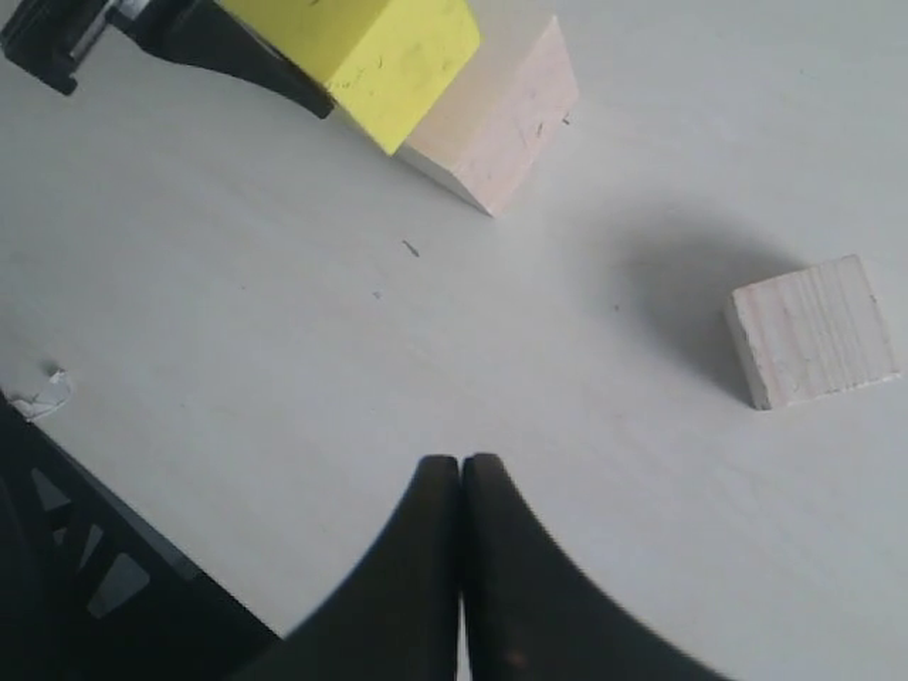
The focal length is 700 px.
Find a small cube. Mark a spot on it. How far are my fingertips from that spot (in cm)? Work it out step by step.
Where the fingertips would meet: at (460, 509), depth ≈ 12.0 cm
Small cube: at (809, 329), depth ≈ 27.7 cm
Forward = object depth - fingertip depth = 27.7 - 12.0 = 15.7 cm
Right of the fingertips ≈ 13.9 cm
Down from the fingertips ≈ -2.7 cm
Distance = sqrt(forward^2 + right^2 + down^2) = sqrt(15.7^2 + 13.9^2 + (-2.7)^2) = 21.1 cm
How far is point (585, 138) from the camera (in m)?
0.368
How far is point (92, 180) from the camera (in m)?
0.472
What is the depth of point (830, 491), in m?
0.312
